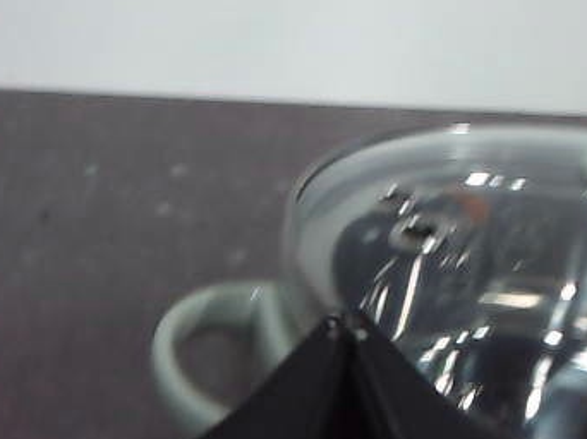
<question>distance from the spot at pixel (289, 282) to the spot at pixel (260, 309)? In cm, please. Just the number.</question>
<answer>1.3</answer>
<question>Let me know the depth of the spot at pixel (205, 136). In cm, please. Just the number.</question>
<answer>68.8</answer>
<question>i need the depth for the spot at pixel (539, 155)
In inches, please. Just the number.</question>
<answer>12.3</answer>
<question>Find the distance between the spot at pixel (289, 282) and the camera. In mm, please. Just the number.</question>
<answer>231</answer>
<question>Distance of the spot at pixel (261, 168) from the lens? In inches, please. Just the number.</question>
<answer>25.1</answer>
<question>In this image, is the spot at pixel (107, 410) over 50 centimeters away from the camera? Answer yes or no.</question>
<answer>No</answer>
